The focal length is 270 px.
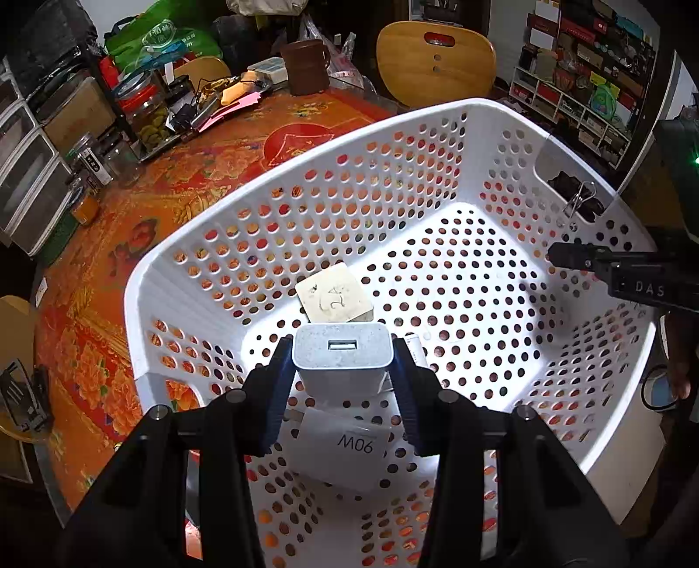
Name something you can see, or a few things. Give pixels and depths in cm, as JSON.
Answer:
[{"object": "white perforated basket", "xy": [306, 162], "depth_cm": 16.2}, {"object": "brown mug", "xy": [306, 66], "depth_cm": 44.9}, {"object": "red-orange patterned table", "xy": [144, 210], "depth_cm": 39.5}, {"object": "white USB charger", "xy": [342, 356], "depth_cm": 10.8}]

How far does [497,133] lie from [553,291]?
17.2 cm

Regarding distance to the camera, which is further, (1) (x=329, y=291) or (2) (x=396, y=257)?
(2) (x=396, y=257)

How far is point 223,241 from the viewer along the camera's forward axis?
16.7cm

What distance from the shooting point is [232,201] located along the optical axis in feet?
0.500

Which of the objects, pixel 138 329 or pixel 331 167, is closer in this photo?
pixel 138 329

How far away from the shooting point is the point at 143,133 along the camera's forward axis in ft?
1.446

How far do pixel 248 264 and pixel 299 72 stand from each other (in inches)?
20.21

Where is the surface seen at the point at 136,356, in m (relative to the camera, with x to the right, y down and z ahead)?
(-0.108, 0.042, 0.107)

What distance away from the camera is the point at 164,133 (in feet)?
1.546

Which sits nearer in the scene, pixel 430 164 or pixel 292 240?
pixel 292 240

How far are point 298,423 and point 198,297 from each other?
0.129 metres

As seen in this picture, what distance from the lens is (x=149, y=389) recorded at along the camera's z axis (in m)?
0.098

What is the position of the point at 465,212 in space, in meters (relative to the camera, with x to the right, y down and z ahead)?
(0.144, -0.074, 0.283)

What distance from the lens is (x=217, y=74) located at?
709mm

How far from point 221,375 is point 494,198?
0.311 m

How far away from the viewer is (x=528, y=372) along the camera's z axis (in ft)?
0.632

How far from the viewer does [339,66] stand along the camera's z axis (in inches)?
27.56
